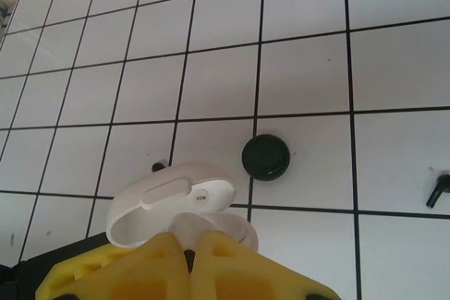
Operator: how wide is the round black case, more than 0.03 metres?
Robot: Yes
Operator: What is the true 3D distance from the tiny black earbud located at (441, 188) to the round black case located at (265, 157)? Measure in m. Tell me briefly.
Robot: Close to 0.151 metres.
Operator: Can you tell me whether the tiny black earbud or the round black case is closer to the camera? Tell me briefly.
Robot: The tiny black earbud is closer to the camera.
